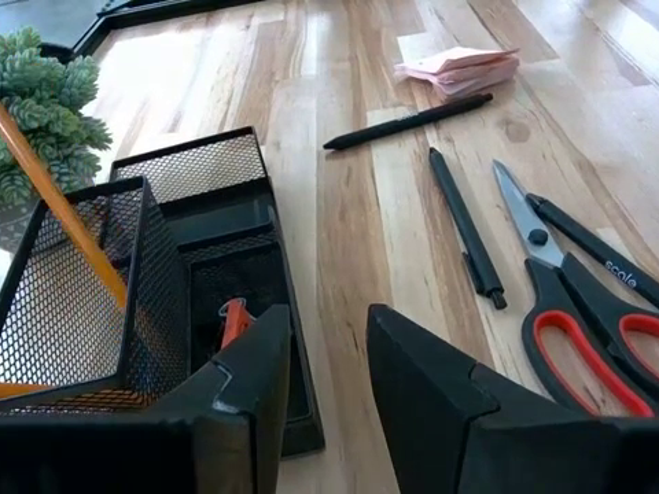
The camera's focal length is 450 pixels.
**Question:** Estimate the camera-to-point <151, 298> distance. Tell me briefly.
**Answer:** Point <151, 298> sits about 173 mm away.

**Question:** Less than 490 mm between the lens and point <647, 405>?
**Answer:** Yep

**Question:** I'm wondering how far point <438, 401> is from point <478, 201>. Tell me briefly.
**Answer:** Around 253 mm.

